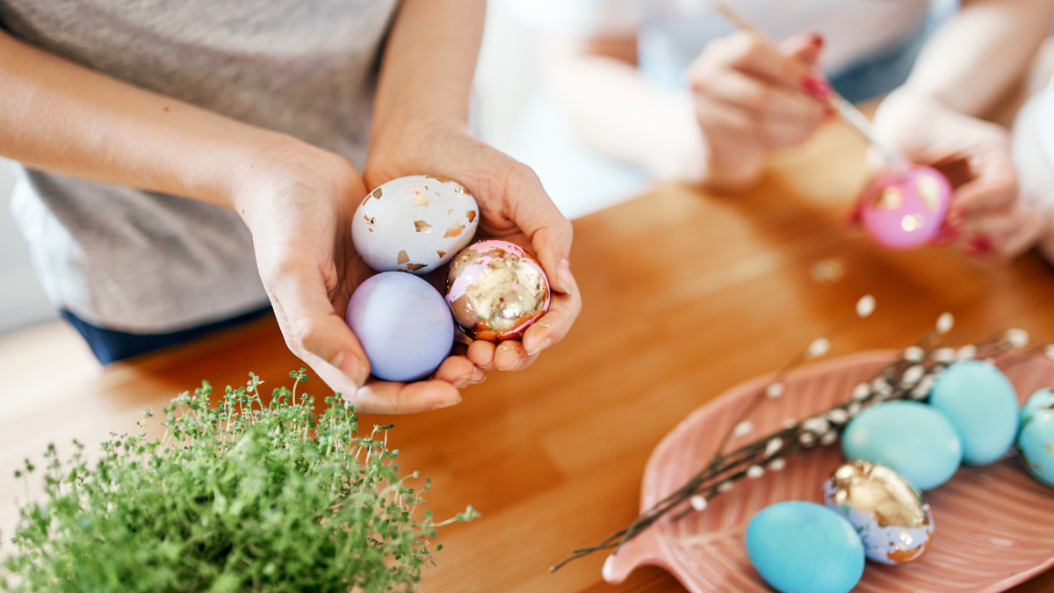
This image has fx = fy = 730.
Quick one: depth of the easter egg near (413, 224)? [centimeters] Number only. -> 31.9
how far apart the pink metallic egg near (496, 290) and the gold decorated egg near (881, 510)
[centimeters] Number only. -> 18.4
how far away is the blue egg near (906, 442) from the camera in this shot
[centimeters] Number only. -> 32.9
